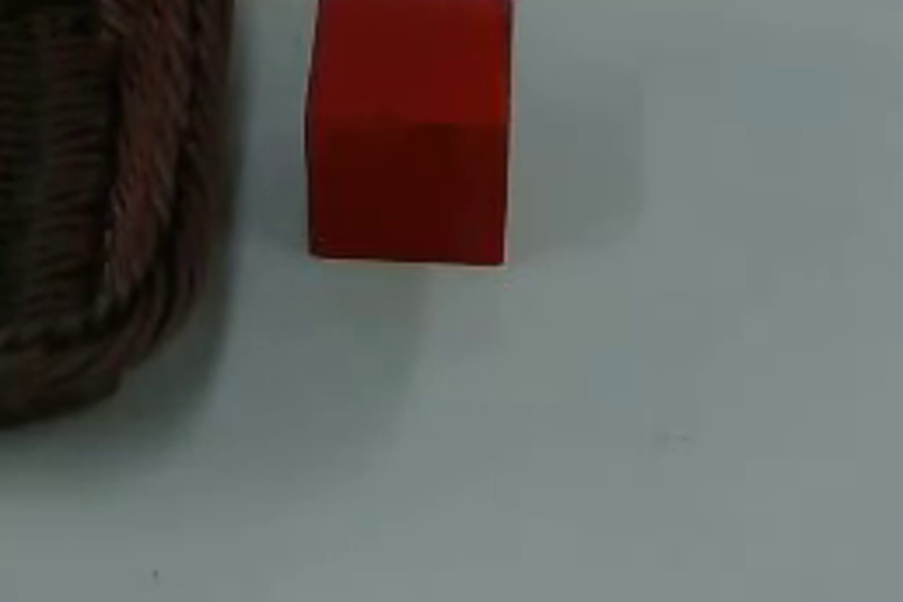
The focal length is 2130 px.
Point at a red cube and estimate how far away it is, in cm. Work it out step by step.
Pixel: (411, 57)
Edges: (308, 121), (508, 126)
Apparent size = √((508 − 308)² + (126 − 121)²) = 200 px
Physical size ≈ 4.6 cm
Distance from the camera = focal length × physical size / apparent size = 2130 × 4.6 / 200 = 49.0 cm
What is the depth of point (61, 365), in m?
0.43
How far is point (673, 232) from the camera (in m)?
0.53
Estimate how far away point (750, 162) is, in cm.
54.4
